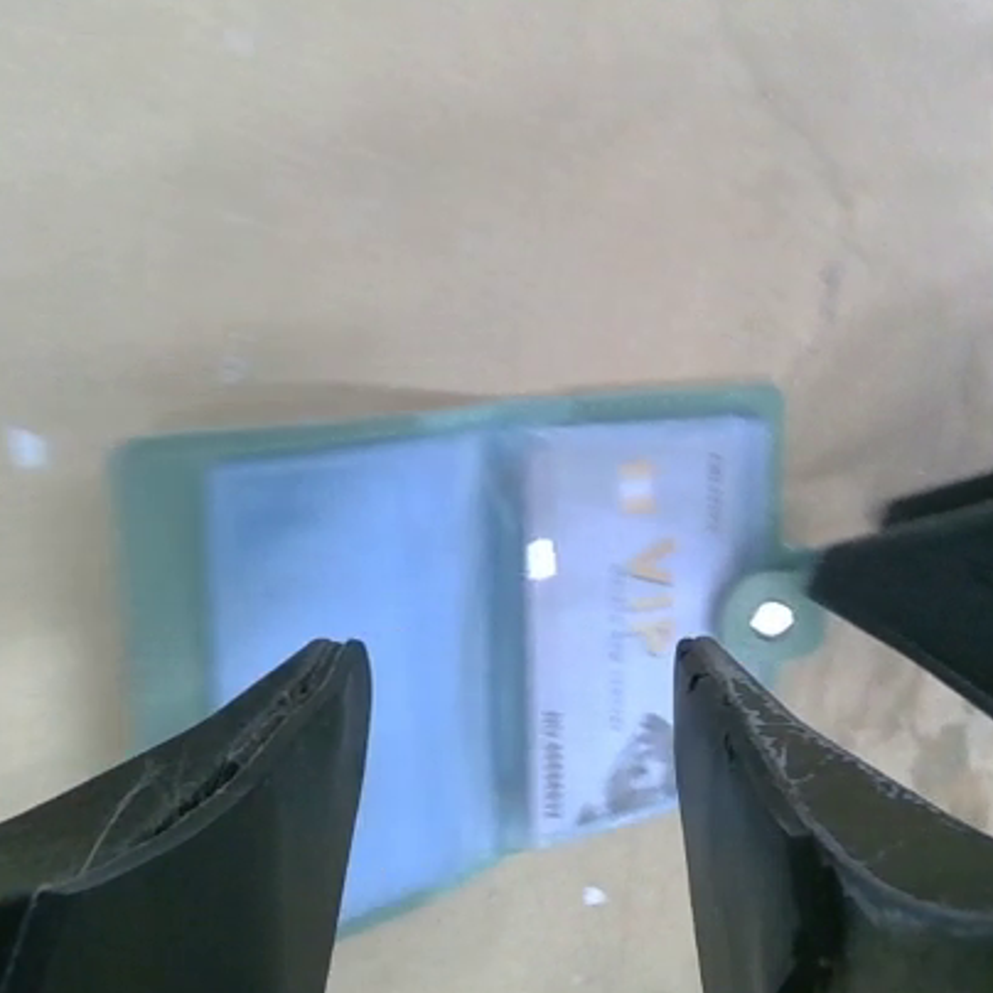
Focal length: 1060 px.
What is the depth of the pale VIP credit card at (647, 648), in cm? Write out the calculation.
True size: about 9.3 cm
Edge pixels: (647, 423), (647, 812)
Apparent size = 812 - 423 = 389 px
Distance = focal length * true size / apparent size = 1060 * 9.3 / 389 = 25.3 cm
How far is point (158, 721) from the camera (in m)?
0.199
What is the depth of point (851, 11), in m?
0.260
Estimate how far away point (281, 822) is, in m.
0.100
